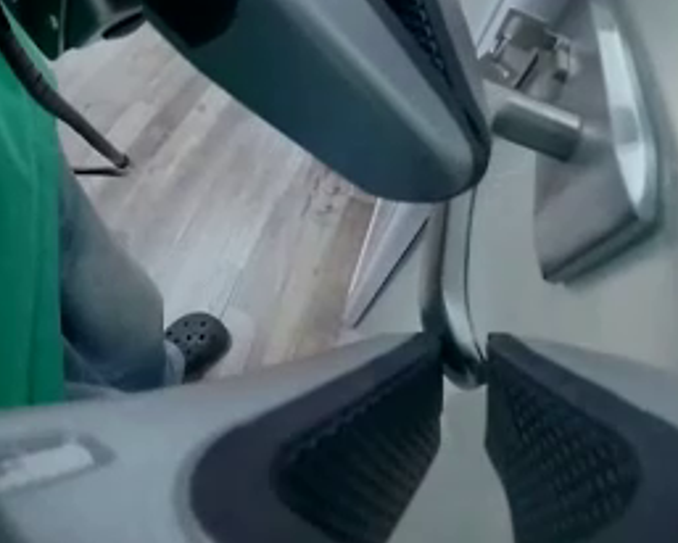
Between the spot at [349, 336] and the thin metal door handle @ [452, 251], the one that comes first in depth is the thin metal door handle @ [452, 251].
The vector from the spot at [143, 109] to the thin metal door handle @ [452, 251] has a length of 141.6cm.
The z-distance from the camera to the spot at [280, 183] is 121.3cm.
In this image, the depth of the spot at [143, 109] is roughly 124.5cm.
